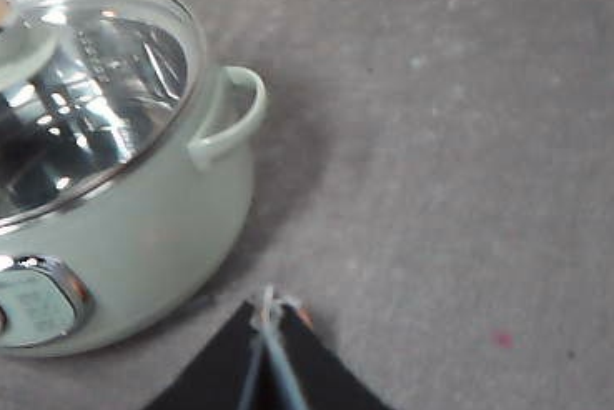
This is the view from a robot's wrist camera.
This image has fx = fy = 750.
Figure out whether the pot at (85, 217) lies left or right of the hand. left
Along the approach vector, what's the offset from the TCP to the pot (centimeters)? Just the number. 25.3
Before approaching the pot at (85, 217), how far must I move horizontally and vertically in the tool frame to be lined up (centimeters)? 9.8 left; 9.2 down
